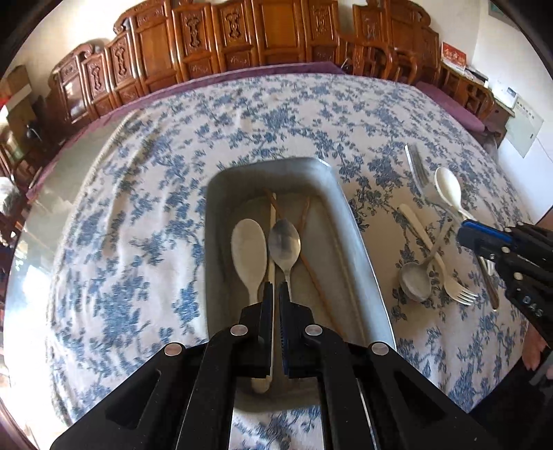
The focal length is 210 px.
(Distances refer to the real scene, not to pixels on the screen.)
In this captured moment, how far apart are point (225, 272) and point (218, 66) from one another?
1227 mm

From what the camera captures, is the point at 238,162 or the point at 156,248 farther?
the point at 238,162

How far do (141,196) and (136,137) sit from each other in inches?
8.88

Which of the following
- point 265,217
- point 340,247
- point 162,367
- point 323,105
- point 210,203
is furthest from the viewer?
point 323,105

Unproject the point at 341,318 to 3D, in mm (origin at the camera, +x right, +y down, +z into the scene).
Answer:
(60, 75, 176)

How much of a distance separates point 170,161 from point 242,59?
102.8 cm

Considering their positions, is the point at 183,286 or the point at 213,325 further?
the point at 183,286

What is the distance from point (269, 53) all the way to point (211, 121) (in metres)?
0.939

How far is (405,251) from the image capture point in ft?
0.674

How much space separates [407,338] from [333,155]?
0.831ft

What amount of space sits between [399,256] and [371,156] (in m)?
0.167

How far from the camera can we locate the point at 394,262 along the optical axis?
20.0 centimetres

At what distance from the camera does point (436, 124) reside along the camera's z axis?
364mm

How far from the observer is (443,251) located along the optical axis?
0.201m

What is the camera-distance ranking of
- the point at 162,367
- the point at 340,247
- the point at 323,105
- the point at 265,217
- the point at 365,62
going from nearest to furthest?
the point at 162,367
the point at 340,247
the point at 265,217
the point at 323,105
the point at 365,62

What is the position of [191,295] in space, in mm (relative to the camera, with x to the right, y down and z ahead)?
(-83, 59, 193)

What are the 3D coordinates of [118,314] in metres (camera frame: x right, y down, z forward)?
(-0.179, 0.090, 0.180)

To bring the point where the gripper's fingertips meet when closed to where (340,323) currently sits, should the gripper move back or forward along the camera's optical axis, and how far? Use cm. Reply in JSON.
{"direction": "forward", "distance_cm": 4.3}

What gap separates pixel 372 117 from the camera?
1.162 feet

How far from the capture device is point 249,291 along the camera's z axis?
7.39 inches

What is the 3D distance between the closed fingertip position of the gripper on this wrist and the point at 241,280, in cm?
7.6

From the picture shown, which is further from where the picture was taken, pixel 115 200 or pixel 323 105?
pixel 323 105

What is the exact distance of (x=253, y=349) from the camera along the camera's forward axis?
0.073 meters

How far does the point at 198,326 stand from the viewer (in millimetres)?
177

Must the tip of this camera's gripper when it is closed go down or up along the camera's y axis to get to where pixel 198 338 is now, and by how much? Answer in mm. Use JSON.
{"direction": "down", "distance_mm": 60}

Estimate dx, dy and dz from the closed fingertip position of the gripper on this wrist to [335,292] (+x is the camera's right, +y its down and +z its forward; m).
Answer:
(0.056, 0.018, 0.058)

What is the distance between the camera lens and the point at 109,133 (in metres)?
0.422
